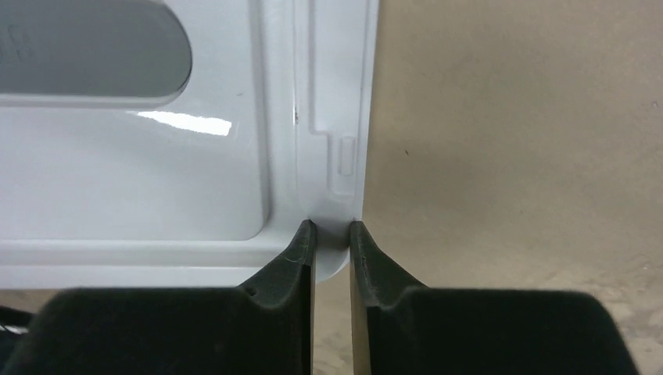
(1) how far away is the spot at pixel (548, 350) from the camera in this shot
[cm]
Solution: That's 3 centimetres.
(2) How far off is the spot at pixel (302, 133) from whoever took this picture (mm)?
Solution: Depth: 141 millimetres.
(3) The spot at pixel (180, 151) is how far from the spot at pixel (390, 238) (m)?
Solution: I'd say 0.10 metres.
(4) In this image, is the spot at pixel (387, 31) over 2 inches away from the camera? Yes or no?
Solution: Yes
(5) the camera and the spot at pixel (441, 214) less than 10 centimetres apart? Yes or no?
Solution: No
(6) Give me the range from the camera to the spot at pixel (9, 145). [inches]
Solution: Around 5 inches.
